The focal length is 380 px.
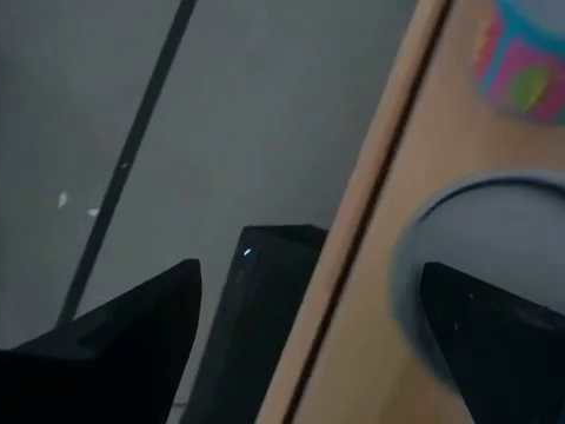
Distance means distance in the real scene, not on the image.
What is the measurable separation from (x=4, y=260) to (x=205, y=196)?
984 millimetres

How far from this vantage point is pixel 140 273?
1.36 m

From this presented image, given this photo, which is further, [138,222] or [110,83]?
[110,83]

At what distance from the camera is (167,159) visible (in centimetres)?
139.1

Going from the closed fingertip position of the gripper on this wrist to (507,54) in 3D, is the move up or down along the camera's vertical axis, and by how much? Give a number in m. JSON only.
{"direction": "up", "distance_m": 0.072}

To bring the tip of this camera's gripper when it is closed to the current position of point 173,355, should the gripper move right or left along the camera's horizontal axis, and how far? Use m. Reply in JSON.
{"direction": "left", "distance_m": 0.035}

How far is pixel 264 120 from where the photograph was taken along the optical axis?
50.43 inches

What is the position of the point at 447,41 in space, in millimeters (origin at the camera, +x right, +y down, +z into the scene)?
(72, -74, 165)

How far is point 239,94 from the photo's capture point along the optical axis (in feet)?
4.37

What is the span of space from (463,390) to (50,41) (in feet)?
6.90

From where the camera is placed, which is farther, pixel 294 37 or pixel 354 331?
pixel 294 37

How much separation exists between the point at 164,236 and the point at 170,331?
4.369ft

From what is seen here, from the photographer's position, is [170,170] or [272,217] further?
[170,170]

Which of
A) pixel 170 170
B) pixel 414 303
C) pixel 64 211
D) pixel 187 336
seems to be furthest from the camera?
pixel 64 211

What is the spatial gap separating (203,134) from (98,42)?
2.328 feet

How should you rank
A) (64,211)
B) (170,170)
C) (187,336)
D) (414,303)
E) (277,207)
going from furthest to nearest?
(64,211)
(170,170)
(277,207)
(414,303)
(187,336)

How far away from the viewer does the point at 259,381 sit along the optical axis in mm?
672

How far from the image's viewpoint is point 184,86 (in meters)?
1.42

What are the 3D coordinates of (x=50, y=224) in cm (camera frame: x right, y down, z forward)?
(-94.2, 5.0, 154.2)

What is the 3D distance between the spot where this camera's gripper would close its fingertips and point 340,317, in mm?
60

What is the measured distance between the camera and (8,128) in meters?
1.70

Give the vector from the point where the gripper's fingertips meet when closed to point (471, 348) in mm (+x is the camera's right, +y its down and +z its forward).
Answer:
(31, 10, -25)

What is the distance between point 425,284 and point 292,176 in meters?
1.12

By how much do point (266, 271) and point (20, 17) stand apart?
75.66 inches

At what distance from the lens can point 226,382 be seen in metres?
0.69

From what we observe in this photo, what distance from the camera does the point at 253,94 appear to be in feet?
4.30

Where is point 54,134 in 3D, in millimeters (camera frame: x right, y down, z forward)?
(-960, -325, 1607)
